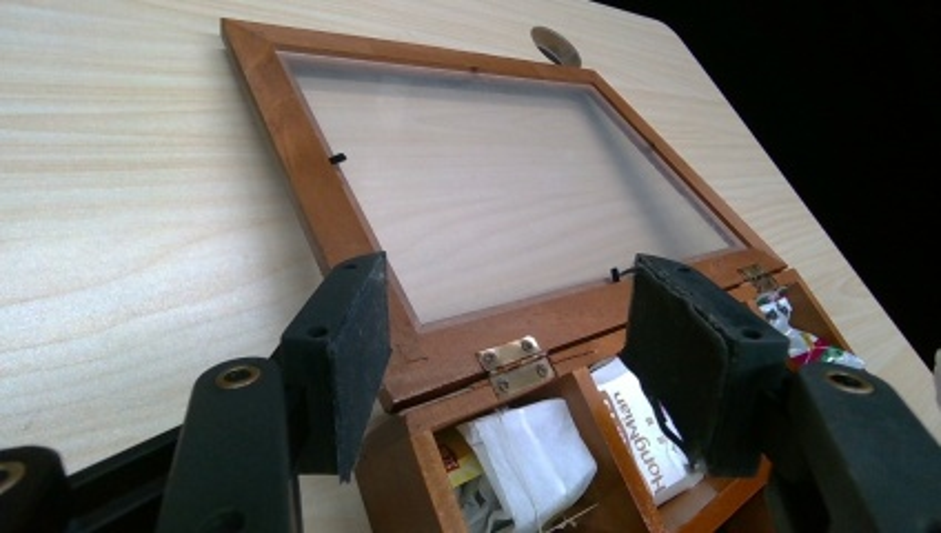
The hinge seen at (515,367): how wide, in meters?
0.015
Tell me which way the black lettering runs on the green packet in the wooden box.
The packet with the black lettering is white, not green, and its lettering runs lengthwise along it.
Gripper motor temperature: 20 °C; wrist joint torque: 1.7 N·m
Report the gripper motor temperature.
20 °C
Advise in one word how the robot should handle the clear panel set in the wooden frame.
Gently
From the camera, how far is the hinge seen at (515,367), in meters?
0.150
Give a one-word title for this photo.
Unlidded
